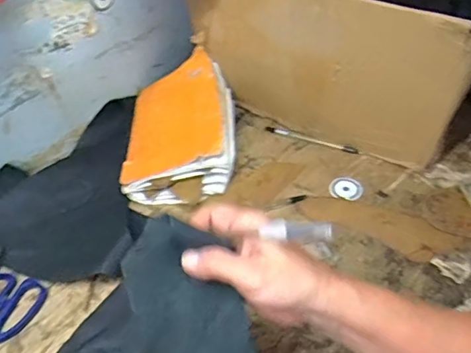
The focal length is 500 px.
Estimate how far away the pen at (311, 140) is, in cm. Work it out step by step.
Edge pixels: (266, 127), (359, 153)
Actual size across the line of sight ≈ 13.6 cm
Size in the image = √((359 - 266)² + (153 - 127)²) = 97 px
Distance = focal length · actual size / size in the image = 500 · 13.6 / 97 = 70.1 cm
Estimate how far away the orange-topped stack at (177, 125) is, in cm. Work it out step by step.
Edge pixels: (201, 46), (167, 205)
Actual size across the line of sight ≈ 22.2 cm
Size in the image = √((201 - 167)² + (205 - 46)²) = 163 px
Distance = focal length · actual size / size in the image = 500 · 22.2 / 163 = 68.1 cm
